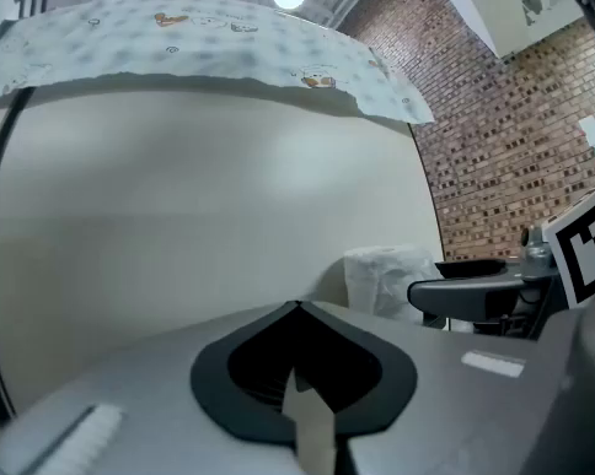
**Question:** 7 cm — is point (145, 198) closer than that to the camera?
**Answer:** Nope.

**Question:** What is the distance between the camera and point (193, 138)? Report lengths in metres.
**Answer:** 0.201 m.

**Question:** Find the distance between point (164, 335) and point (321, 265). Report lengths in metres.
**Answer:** 0.201 m.

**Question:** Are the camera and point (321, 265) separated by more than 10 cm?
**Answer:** Yep.

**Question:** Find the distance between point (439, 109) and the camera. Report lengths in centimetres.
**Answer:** 175.3 cm.

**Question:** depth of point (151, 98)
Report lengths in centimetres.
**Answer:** 17.9 cm.

